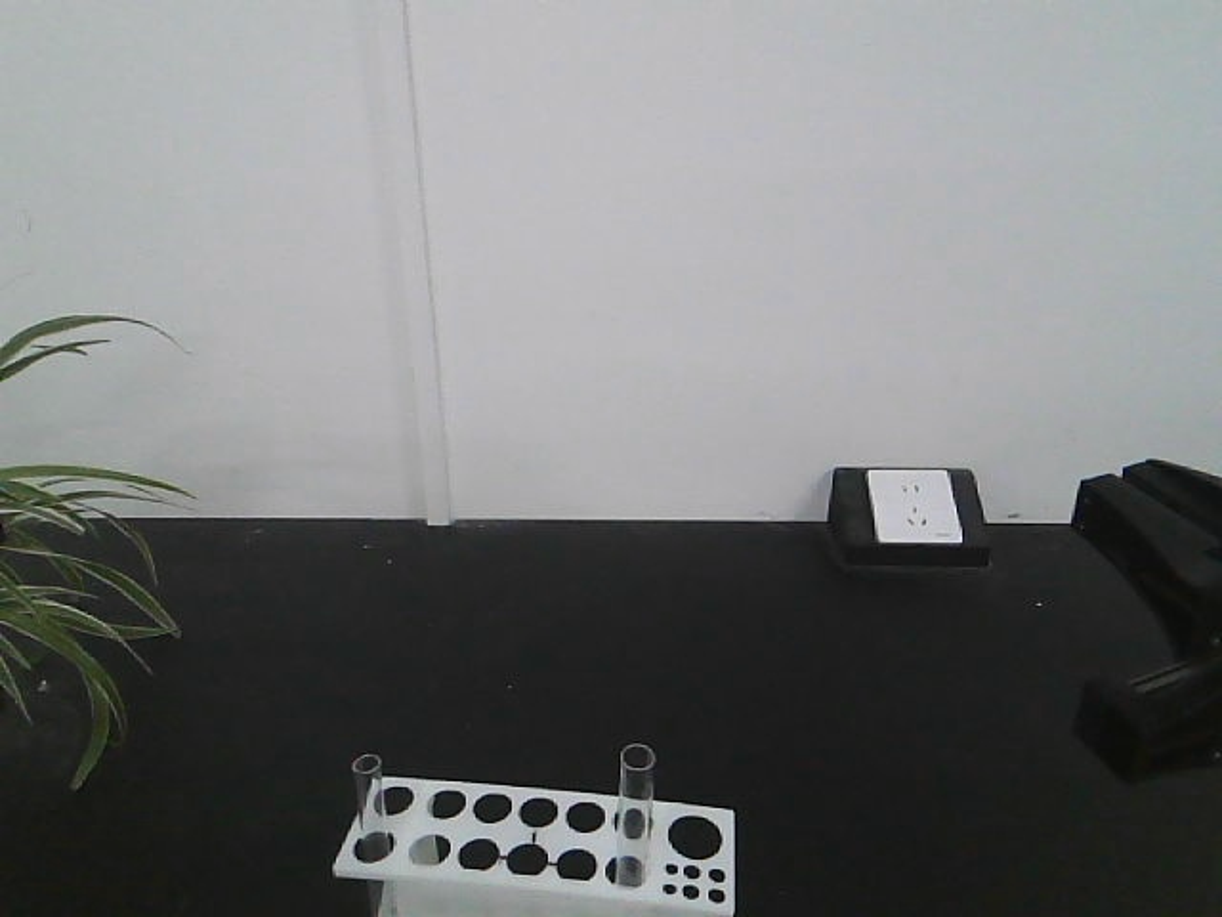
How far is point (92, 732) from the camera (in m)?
0.753
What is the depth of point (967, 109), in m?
0.872
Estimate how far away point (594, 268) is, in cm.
93.8
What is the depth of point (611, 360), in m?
0.973
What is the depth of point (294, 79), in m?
0.872
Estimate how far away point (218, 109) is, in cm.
88.2
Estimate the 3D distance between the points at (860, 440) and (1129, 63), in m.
0.421
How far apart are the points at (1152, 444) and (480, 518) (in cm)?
73.1
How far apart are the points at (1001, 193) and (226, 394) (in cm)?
81.7
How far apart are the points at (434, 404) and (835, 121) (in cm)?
48.4
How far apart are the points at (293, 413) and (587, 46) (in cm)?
48.3
